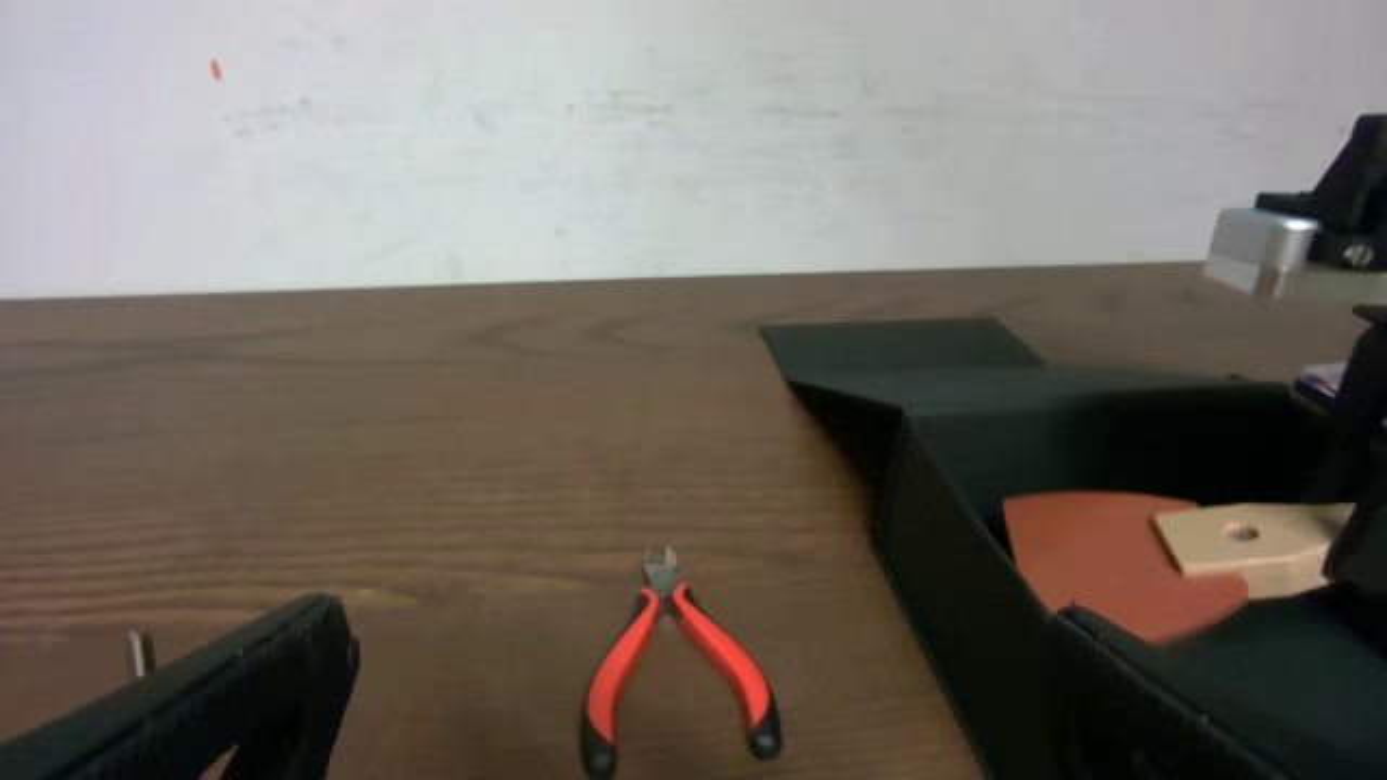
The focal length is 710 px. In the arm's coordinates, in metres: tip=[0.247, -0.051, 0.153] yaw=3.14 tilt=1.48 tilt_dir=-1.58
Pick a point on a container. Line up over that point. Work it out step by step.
Container: at (954, 521)
Going straight down, the gripper lands: below the picture
Error right in the picture: about 0.103 m
Error up in the picture: about 0.139 m
Picture right, in the arm's axes = (cos(yaw), sin(yaw)) = (cos(3.14), sin(3.14)) = (-1.000, 0.002)
Picture up, in the arm's axes = (-sin(yaw), cos(yaw)) = (-0.002, -1.000)
Move = error right * picture right + error up * picture up = 0.103 * (-1.000, 0.002) + 0.139 * (-0.002, -1.000) = (-0.103, -0.139) m
New position = tip + move = (0.247, -0.051) + (-0.103, -0.139) = (0.144, -0.190) m
Length of the move = sqrt((-0.103)^2 + (-0.139)^2) = 0.173 m
Lined up to begin with (within 0.02 m)? 0.173 >= 0.02, so no
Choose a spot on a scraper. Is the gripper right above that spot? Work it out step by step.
Scraper: at (1106, 549)
Going straight down, the gripper lands: below the picture
Error right in the picture: about 0.161 m
Error up in the picture: about 0.134 m
Picture right, in the arm's axes = (cos(yaw), sin(yaw)) = (cos(3.14), sin(3.14)) = (-1.000, 0.002)
Picture up, in the arm's axes = (-sin(yaw), cos(yaw)) = (-0.002, -1.000)
Move = error right * picture right + error up * picture up = 0.161 * (-1.000, 0.002) + 0.134 * (-0.002, -1.000) = (-0.161, -0.134) m
New position = tip + move = (0.247, -0.051) + (-0.161, -0.134) = (0.086, -0.185) m
Length of the move = sqrt((-0.161)^2 + (-0.134)^2) = 0.209 m
Lined up (within 0.02 m)? 0.209 >= 0.02, so no
